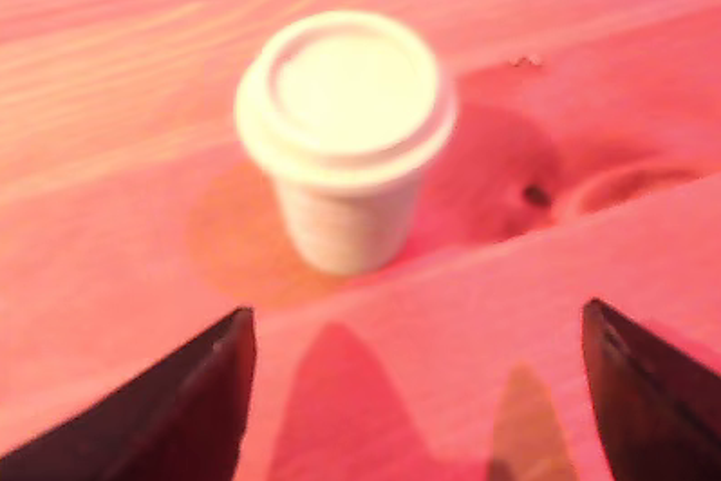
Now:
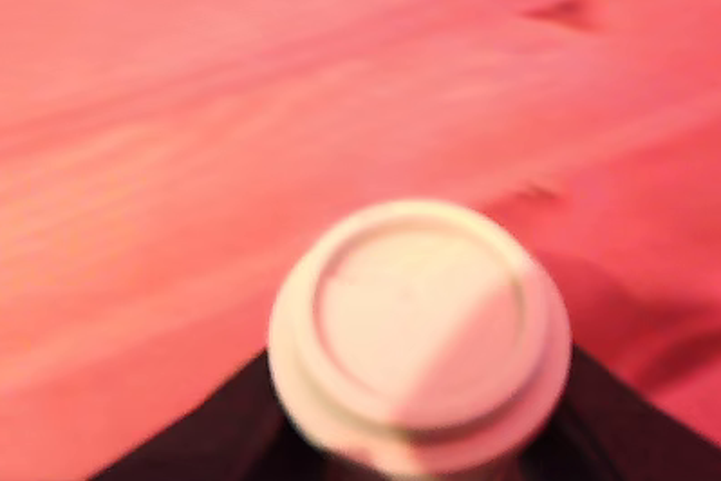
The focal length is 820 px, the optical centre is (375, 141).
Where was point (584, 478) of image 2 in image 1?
on the gripper
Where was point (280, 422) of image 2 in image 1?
on the gripper
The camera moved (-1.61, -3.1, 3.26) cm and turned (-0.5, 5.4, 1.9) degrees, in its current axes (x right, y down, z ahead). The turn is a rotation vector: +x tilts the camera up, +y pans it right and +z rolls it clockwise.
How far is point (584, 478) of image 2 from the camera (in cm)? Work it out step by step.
Same point in image 1: it moves with the camera, so can't triangulate
Depth ≈ 8.8 cm
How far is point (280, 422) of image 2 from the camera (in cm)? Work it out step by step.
Same point in image 1: it moves with the camera, so can't triangulate
Depth ≈ 9.7 cm
